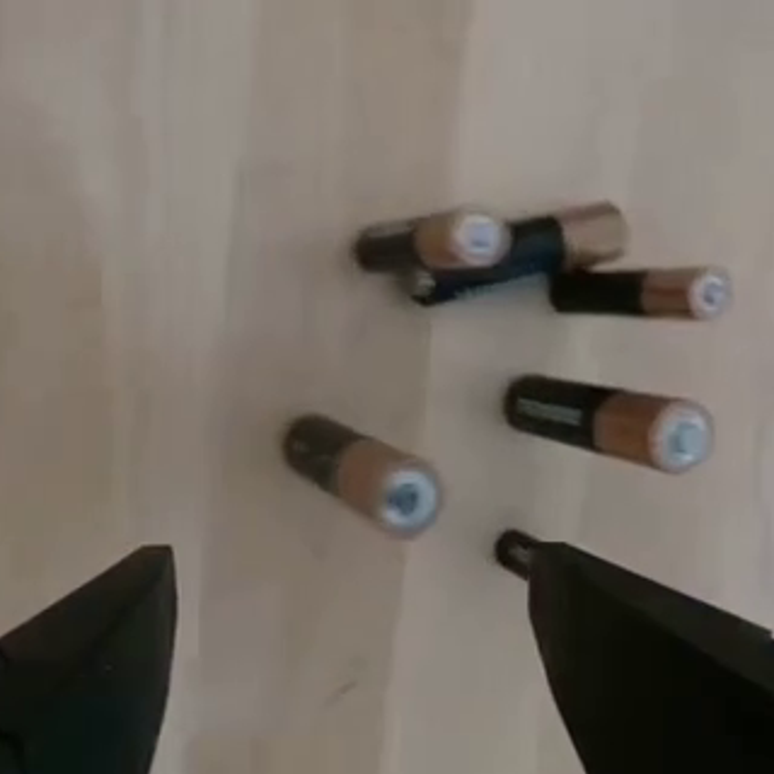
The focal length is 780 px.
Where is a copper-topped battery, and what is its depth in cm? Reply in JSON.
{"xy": [688, 293], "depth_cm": 13.8}
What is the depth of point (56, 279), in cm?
14.3
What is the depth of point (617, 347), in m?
0.18
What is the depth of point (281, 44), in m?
0.15
